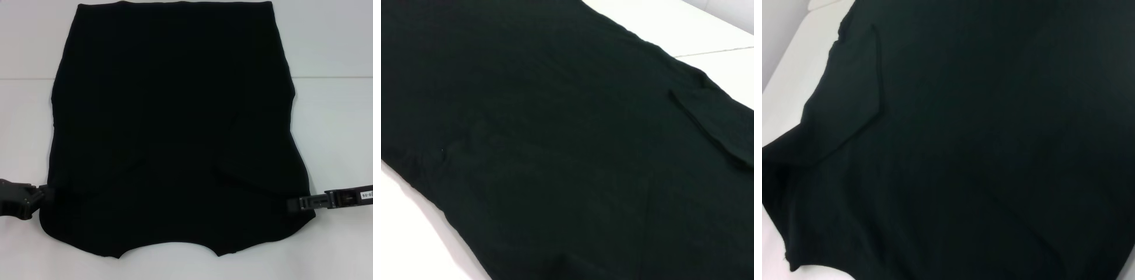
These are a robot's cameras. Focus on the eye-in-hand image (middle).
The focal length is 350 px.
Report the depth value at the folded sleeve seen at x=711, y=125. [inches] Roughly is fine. approximately 18 inches
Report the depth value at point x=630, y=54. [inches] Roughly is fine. approximately 23 inches
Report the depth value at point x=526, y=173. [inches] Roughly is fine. approximately 12 inches
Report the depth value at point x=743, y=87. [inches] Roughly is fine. approximately 23 inches
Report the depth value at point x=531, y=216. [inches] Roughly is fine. approximately 11 inches
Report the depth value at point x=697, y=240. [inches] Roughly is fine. approximately 12 inches
